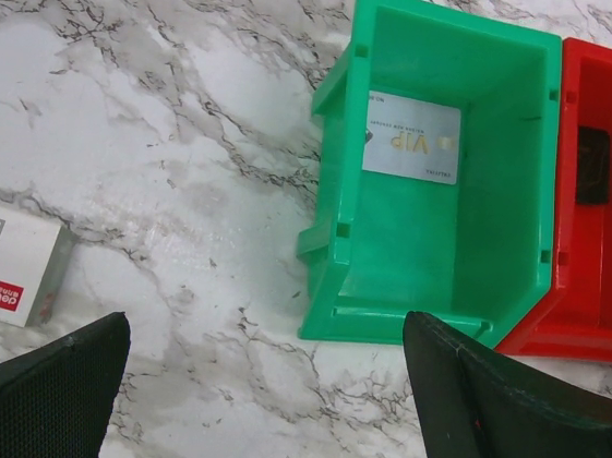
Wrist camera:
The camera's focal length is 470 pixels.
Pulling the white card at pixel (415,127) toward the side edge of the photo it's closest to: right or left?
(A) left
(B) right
B
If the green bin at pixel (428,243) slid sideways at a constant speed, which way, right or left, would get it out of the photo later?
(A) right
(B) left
B
